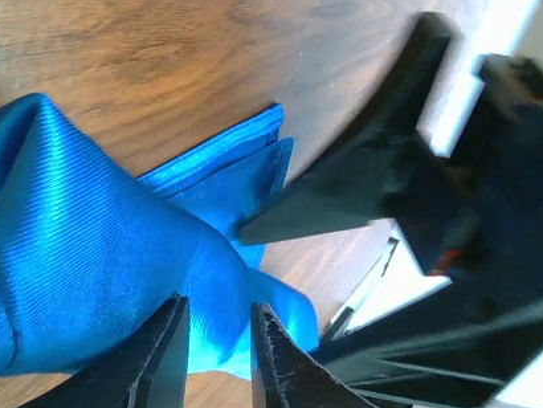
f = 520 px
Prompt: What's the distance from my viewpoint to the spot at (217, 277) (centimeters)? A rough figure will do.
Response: 17cm.

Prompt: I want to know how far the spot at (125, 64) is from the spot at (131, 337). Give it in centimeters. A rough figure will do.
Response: 7cm.

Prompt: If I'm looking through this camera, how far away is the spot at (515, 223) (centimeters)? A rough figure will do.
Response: 18cm.

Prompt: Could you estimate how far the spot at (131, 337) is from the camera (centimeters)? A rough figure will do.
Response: 11cm.

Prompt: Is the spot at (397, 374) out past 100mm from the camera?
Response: Yep.

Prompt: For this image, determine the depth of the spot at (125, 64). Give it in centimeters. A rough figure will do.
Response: 13cm.

